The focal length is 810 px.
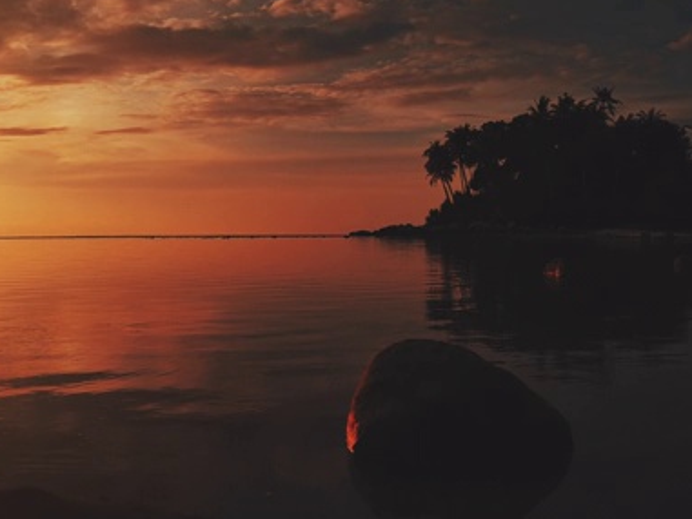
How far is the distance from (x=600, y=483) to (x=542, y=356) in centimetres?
677

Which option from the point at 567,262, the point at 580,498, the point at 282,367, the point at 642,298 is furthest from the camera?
the point at 567,262

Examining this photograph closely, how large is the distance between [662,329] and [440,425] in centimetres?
1132

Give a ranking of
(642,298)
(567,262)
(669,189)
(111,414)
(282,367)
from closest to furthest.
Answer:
1. (111,414)
2. (282,367)
3. (642,298)
4. (567,262)
5. (669,189)

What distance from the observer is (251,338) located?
16192mm

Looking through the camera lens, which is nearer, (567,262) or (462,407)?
(462,407)

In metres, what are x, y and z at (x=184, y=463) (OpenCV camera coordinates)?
(-1.50, 1.90, 7.43)

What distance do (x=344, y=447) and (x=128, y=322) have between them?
12.4 m

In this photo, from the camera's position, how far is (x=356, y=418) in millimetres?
7482

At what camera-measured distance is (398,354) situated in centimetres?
778

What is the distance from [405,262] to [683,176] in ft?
143

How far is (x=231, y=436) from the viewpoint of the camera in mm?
8430

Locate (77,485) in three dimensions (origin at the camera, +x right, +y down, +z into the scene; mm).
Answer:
(-2273, 1913, 6706)

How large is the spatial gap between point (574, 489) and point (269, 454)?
279 centimetres

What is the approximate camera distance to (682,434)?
8483 millimetres

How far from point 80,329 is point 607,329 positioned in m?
11.3

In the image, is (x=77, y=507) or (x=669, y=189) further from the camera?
(x=669, y=189)

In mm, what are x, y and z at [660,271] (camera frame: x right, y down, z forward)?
(13144, 512, 34971)

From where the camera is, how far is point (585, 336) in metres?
15.7

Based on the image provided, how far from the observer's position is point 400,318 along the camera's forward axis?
64.5 ft

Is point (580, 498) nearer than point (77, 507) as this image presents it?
No

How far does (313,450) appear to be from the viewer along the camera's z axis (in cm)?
788

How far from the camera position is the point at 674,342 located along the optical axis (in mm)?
15002
